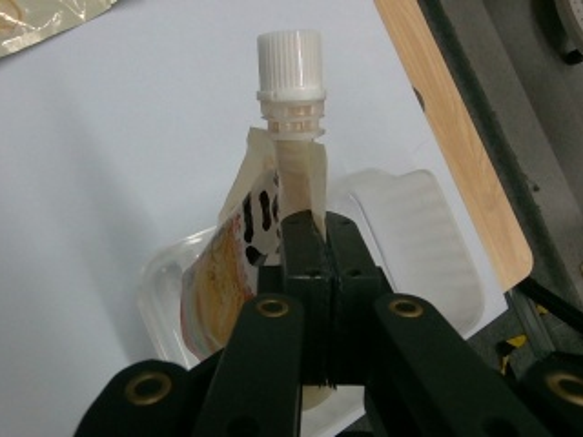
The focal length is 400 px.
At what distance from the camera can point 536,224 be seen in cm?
137.4

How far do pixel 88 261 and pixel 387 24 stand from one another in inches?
16.38

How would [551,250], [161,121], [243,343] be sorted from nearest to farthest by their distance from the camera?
[243,343]
[161,121]
[551,250]

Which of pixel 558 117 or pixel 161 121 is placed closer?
pixel 161 121

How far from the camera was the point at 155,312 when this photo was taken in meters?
0.297

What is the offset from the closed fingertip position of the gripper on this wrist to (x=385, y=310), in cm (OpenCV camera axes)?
(1.1, 1.0, -4.2)

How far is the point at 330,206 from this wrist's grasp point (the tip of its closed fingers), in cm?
26.8

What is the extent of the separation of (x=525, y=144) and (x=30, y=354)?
5.172 feet

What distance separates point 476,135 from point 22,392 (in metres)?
0.523

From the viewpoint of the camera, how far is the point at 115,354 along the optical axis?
0.286 metres

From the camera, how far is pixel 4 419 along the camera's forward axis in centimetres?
25.4

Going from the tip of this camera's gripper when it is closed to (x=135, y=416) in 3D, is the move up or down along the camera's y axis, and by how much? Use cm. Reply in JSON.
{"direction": "down", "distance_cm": 1.9}

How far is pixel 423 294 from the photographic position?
0.364 m

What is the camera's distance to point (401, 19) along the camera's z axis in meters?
0.484

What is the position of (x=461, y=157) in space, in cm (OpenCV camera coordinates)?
(20.4, -7.4, 48.1)

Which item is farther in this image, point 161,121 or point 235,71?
point 235,71

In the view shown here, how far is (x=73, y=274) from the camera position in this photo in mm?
284

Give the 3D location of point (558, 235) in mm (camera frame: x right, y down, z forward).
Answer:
(934, 60, 1405)

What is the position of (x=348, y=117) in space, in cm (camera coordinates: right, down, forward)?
(5.8, -10.3, 40.3)

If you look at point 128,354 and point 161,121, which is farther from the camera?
point 161,121

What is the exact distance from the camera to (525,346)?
4.276 feet

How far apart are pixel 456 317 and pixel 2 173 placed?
0.364 meters

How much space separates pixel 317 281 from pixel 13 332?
278 millimetres

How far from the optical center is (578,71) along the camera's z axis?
161.2 centimetres

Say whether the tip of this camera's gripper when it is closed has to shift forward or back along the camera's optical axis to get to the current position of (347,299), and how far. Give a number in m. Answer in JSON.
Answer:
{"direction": "back", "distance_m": 0.036}

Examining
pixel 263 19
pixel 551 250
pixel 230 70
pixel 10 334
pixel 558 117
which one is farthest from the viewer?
pixel 558 117
